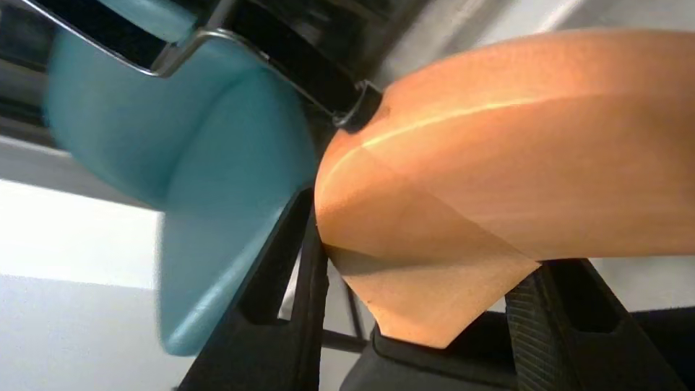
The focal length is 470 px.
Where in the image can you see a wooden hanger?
[559, 159]

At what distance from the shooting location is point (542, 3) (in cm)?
89.2

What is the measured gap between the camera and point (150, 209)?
3.464ft

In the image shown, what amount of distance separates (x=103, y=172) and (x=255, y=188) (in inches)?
17.34

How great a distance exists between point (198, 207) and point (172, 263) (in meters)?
0.119

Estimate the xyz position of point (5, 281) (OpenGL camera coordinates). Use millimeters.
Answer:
(-795, -201, -1123)

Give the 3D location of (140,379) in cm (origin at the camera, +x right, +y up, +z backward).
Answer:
(-52.2, -46.6, -119.7)

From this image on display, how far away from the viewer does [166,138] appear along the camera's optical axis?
915 mm

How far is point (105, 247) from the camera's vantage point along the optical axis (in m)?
1.146

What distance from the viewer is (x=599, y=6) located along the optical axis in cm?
89.9

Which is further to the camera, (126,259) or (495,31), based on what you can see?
(126,259)

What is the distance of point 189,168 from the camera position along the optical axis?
2.973 feet

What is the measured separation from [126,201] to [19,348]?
41.7cm

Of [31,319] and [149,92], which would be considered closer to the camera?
[149,92]

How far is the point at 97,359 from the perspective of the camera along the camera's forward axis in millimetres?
1159

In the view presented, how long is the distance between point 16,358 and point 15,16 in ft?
2.372

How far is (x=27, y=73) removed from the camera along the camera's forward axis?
0.970 meters

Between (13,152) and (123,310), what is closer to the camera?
(13,152)
